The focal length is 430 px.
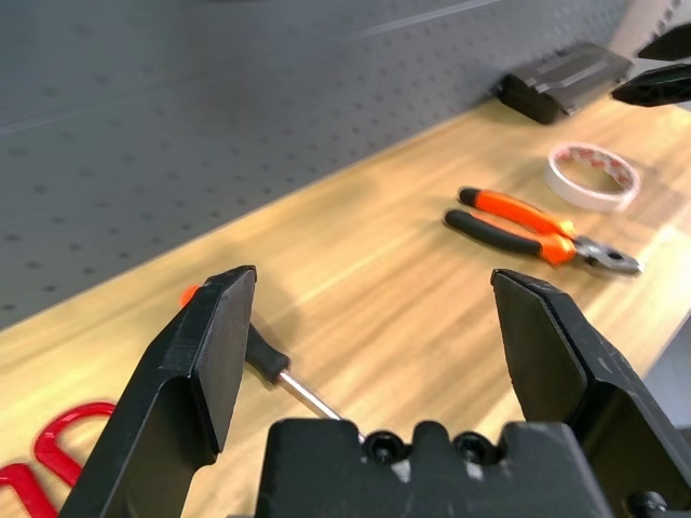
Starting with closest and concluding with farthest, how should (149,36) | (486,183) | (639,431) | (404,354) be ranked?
(639,431) → (149,36) → (404,354) → (486,183)

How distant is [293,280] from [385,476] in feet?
0.870

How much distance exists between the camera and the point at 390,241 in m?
0.350

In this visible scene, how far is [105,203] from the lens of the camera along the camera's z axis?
265 mm

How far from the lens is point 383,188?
0.395 metres

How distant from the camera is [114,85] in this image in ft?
0.749

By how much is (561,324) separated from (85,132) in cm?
24.9

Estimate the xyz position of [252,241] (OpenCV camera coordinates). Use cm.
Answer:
(-7.3, -1.4, 33.9)

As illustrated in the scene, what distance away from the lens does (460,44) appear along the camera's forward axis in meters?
0.412

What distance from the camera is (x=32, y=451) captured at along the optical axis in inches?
8.79

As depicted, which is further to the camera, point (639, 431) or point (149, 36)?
point (149, 36)

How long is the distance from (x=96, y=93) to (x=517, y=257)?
0.313 m

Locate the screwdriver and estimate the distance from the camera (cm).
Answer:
(268, 357), 25.9 cm

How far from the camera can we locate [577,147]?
1.470 ft

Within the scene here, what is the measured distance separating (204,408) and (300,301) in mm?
216

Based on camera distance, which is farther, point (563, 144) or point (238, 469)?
point (563, 144)

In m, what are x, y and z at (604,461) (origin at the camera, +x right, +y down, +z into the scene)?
(0.048, 0.037, 0.077)

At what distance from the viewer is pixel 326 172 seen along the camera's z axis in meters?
0.393
